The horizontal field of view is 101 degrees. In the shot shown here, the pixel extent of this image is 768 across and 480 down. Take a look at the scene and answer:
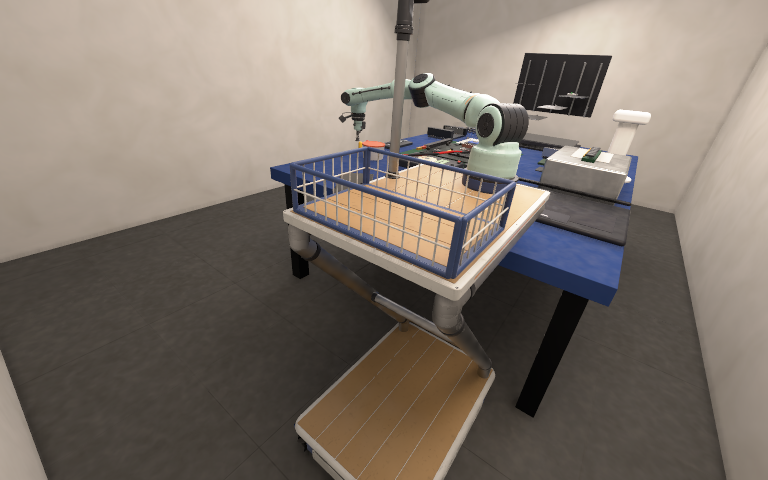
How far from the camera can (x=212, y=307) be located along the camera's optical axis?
72.84 inches

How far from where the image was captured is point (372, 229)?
680 millimetres

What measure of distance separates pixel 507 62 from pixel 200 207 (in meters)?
4.110

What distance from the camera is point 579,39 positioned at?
12.030 feet

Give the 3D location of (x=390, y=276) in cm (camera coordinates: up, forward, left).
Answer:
(-25.7, 223.6, -4.6)

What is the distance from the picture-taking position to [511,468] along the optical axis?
1190mm

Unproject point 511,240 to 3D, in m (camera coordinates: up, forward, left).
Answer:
(-0.001, 0.754, -0.303)

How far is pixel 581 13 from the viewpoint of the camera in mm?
3578

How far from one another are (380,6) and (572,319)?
14.325 ft

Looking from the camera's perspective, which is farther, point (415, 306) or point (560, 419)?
point (415, 306)

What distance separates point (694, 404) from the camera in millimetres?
1480

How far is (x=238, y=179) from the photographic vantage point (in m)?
3.235

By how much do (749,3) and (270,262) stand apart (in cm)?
476.8

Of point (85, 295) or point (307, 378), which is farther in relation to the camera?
point (85, 295)

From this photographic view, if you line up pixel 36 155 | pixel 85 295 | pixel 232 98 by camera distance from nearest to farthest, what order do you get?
pixel 85 295 < pixel 36 155 < pixel 232 98

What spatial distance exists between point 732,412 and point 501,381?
2.989 ft

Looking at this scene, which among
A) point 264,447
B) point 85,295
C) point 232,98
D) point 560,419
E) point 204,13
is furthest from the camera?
point 232,98

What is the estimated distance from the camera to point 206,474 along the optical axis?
1112mm

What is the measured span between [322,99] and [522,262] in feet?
11.111

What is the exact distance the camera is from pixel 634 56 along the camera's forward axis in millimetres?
3442

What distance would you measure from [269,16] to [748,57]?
450.6 cm

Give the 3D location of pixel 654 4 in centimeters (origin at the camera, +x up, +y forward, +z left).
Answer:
(239.3, 322.2, -274.9)

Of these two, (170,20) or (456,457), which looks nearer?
(456,457)
